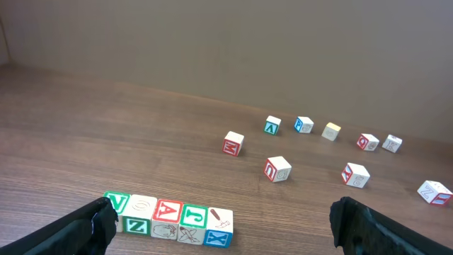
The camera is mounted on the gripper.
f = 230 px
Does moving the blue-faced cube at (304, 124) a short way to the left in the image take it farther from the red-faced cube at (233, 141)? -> no
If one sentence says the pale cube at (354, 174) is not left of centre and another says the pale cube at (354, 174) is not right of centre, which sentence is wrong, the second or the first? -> the second
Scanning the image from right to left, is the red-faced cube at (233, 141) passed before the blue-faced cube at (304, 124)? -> no
